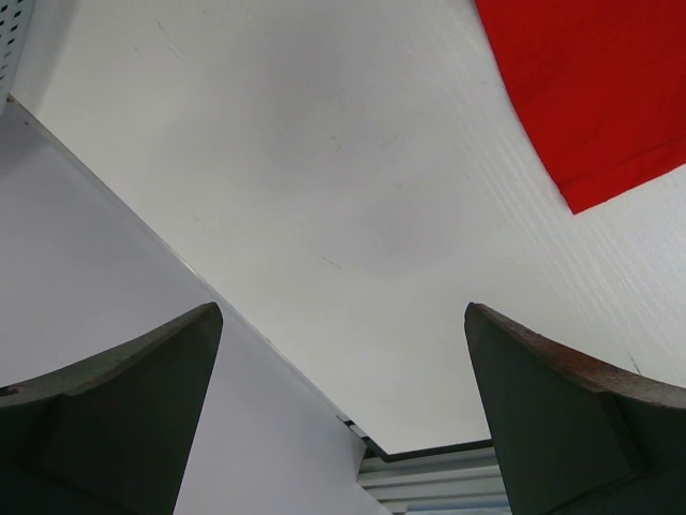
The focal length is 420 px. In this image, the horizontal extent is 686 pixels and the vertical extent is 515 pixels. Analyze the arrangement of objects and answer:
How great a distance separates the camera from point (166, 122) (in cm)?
27.2

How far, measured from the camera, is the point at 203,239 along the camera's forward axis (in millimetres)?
330

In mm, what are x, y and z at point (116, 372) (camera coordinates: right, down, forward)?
(-47, 22, 86)

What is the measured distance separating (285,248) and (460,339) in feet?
0.474

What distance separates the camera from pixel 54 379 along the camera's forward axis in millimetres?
83

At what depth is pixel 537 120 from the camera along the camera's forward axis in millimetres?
204

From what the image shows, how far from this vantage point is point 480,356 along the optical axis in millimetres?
134

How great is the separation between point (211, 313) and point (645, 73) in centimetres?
20.5

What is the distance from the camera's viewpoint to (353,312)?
327 mm

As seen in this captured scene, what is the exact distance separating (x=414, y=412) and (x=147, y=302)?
26.6 cm

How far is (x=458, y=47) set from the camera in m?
0.196

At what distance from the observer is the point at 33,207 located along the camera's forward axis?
0.349 m

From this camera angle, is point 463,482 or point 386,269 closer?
point 386,269

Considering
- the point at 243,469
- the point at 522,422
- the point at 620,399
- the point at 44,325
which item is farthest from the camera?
the point at 243,469

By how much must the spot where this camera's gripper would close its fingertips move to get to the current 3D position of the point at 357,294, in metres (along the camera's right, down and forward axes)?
(0.011, 0.005, 0.165)

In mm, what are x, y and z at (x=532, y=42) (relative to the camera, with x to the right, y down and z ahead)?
(83, -98, 185)

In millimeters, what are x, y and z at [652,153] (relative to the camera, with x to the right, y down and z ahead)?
(145, -52, 197)

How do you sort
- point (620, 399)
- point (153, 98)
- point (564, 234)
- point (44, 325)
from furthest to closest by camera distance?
point (44, 325), point (153, 98), point (564, 234), point (620, 399)

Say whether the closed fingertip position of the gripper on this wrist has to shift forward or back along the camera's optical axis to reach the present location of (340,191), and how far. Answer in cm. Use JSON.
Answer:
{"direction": "forward", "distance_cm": 11.5}

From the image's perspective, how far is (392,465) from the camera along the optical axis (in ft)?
1.564

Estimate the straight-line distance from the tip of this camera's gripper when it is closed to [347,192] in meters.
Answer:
0.129

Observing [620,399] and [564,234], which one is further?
[564,234]

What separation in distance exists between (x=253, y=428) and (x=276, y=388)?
5.0 cm

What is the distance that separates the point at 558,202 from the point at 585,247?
33mm

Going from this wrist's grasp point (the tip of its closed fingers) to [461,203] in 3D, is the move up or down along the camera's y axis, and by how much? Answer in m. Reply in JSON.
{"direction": "up", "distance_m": 0.052}

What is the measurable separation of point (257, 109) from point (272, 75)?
2.3 centimetres

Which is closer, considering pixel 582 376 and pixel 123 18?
pixel 582 376
